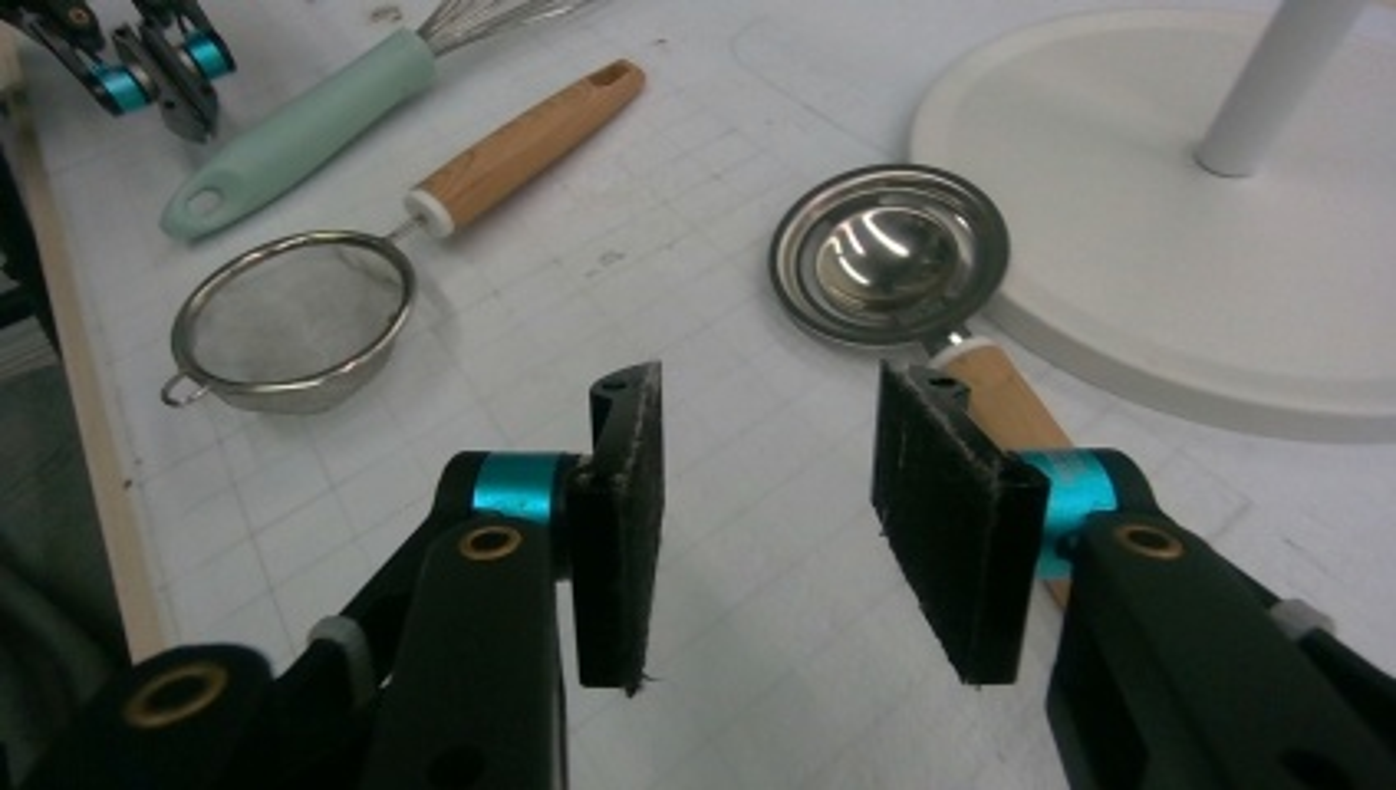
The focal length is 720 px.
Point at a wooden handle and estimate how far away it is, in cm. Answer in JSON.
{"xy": [479, 179], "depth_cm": 24.8}
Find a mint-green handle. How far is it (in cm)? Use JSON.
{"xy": [278, 153], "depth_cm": 27.6}
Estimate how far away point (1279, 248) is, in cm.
21.5
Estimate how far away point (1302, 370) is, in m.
0.189
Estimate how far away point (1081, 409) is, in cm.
20.0
